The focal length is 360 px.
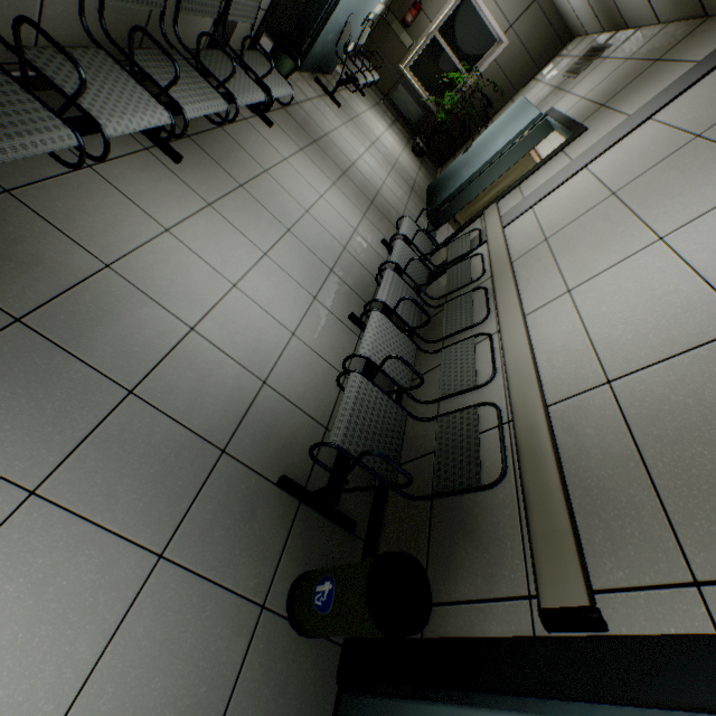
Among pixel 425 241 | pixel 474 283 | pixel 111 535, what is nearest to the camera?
pixel 111 535

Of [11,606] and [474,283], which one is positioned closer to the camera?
[11,606]

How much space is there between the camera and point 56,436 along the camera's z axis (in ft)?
4.49

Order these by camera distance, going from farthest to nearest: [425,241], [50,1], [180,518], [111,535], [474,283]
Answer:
1. [425,241]
2. [474,283]
3. [50,1]
4. [180,518]
5. [111,535]

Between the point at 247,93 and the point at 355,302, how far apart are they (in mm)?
1829

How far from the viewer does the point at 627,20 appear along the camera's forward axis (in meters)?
4.52

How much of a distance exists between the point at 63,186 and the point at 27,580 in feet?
6.03

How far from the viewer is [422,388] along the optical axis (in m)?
2.74

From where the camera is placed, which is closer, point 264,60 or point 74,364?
point 74,364

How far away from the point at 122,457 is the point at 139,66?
214cm

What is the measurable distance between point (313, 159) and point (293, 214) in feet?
4.34

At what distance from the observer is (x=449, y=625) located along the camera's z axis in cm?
143

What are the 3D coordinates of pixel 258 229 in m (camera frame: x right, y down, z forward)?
(-0.78, -1.01, 2.83)

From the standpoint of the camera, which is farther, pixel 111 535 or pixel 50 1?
pixel 50 1

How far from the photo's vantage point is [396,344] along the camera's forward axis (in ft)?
8.17

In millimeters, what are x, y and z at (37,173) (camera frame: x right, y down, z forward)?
(-1626, -934, 1816)

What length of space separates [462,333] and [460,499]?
140cm

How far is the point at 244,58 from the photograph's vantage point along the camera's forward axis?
10.0 feet

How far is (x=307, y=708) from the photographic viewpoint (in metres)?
1.50

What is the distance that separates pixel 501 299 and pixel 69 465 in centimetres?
263

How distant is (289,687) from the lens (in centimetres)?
149

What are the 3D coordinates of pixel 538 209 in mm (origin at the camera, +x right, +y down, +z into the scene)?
(1631, -1338, 3232)

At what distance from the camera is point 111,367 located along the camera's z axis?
5.30 feet
